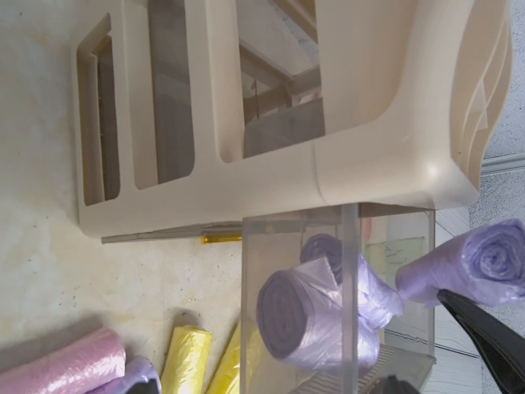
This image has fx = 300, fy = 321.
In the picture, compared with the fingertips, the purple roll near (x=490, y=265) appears higher.
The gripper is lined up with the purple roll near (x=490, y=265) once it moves 101 mm to the right and 10 mm up.
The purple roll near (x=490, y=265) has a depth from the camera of 134 mm.
